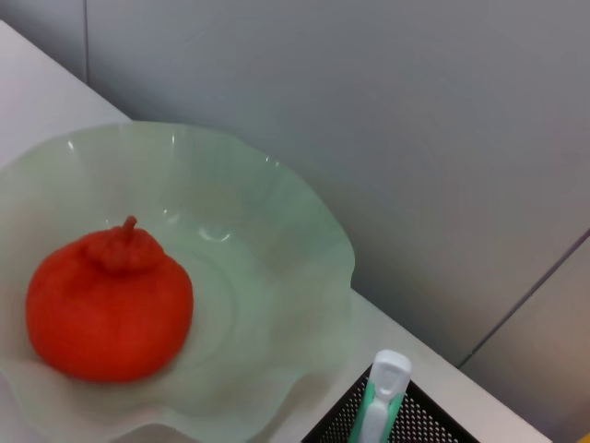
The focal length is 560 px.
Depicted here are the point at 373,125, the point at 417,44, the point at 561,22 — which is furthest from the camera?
the point at 373,125

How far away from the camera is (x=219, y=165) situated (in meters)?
0.38

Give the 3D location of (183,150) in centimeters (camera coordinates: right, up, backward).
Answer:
(-7.8, 4.8, -37.2)

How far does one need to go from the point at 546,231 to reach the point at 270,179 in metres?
0.17

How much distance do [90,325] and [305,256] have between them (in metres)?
0.13

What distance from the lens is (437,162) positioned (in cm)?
33.7

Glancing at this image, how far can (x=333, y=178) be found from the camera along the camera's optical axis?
393mm

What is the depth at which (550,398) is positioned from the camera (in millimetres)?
380

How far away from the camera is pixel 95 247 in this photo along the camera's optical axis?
0.907ft

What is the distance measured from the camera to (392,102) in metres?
0.33

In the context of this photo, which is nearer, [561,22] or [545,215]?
[561,22]

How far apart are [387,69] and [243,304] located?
168 mm

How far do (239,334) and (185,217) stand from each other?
3.67 inches

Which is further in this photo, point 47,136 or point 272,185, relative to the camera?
point 47,136

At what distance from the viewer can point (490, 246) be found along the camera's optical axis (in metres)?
0.35

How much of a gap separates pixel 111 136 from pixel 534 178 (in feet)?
0.83

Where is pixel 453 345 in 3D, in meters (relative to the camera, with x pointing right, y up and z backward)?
(0.110, -0.089, -0.408)

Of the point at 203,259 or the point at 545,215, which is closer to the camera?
the point at 545,215

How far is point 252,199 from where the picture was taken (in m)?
0.37

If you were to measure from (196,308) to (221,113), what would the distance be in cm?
15.7

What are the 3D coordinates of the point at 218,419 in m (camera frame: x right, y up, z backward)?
(-0.039, -0.092, -0.263)

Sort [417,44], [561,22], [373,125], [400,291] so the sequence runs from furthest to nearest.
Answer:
[400,291], [373,125], [417,44], [561,22]

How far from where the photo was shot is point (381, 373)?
221 mm
